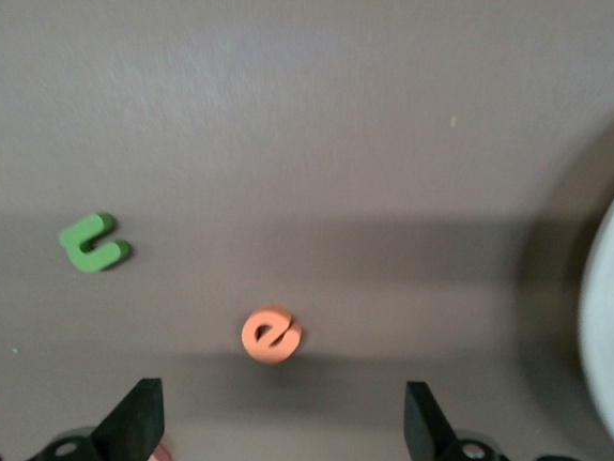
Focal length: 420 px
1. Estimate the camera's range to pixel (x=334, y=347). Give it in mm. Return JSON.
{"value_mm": 197}
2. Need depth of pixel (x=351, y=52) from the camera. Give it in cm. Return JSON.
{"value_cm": 17.7}
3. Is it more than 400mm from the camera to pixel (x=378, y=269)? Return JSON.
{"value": false}
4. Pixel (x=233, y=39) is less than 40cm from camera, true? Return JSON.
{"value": true}
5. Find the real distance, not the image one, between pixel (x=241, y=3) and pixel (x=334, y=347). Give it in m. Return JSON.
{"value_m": 0.159}
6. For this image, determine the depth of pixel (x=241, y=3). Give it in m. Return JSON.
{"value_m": 0.178}
